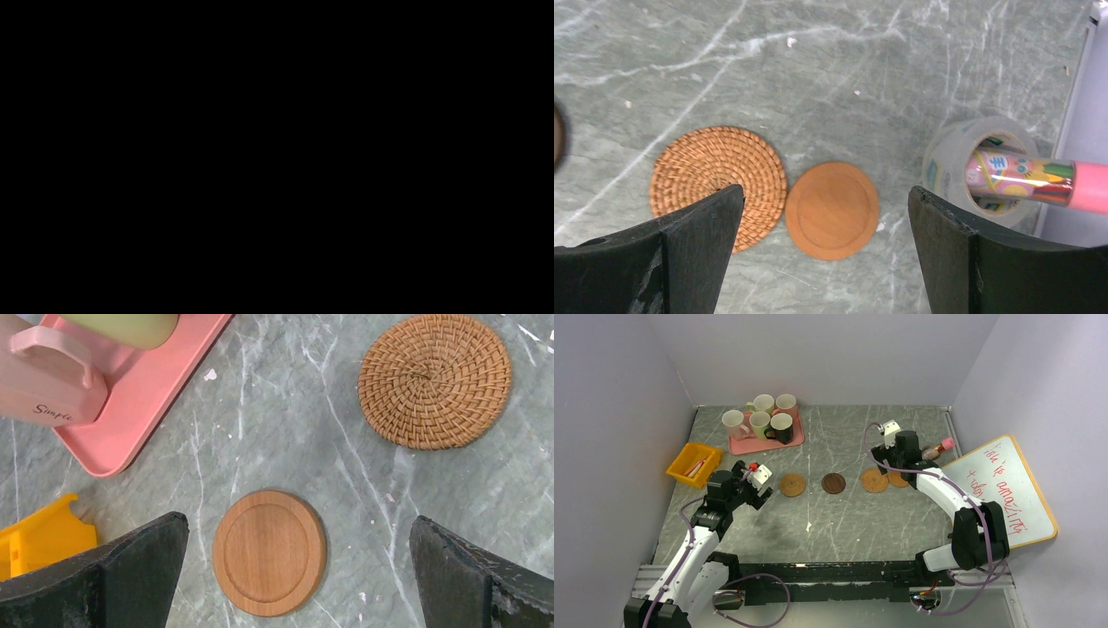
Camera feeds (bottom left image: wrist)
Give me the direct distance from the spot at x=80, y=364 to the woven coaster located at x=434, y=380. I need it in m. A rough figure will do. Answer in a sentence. The distance separating the spot at x=80, y=364 and the woven coaster located at x=434, y=380 is roughly 0.29 metres.
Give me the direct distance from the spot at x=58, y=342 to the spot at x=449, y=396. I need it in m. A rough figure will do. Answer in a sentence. The distance separating the spot at x=58, y=342 and the spot at x=449, y=396 is roughly 0.28 metres.
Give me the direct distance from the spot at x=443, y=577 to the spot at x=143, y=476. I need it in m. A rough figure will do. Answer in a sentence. The distance separating the spot at x=443, y=577 and the spot at x=143, y=476 is roughly 0.31 metres.
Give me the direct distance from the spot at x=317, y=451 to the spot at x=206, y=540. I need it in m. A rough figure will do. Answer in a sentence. The distance separating the spot at x=317, y=451 and the spot at x=206, y=540 is roughly 0.11 metres.
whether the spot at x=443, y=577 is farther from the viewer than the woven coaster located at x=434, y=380 no
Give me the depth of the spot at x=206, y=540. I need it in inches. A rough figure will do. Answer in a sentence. The spot at x=206, y=540 lies at roughly 13 inches from the camera.
